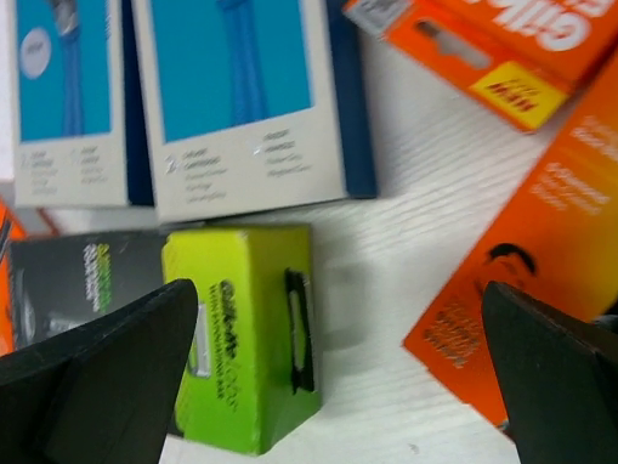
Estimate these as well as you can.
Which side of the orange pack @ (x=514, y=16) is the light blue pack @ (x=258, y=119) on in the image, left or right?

left

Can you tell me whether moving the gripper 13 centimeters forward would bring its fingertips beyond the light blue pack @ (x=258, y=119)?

yes

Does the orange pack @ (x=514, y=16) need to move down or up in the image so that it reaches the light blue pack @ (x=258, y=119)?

down

